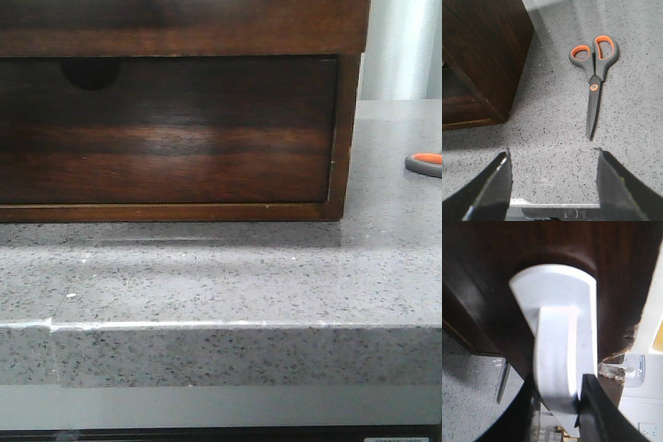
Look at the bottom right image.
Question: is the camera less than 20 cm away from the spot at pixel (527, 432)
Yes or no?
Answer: Yes

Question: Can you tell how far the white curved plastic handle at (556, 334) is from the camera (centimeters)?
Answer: Maybe 8.7 cm.

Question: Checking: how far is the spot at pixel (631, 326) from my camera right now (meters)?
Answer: Its depth is about 0.107 m.

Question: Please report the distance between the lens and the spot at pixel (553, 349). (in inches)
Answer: Close to 3.4 in.

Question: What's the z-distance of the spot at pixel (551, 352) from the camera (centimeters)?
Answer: Somewhere near 8.7 cm.

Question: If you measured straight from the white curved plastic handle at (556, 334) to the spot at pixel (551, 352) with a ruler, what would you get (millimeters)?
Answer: ~6 mm

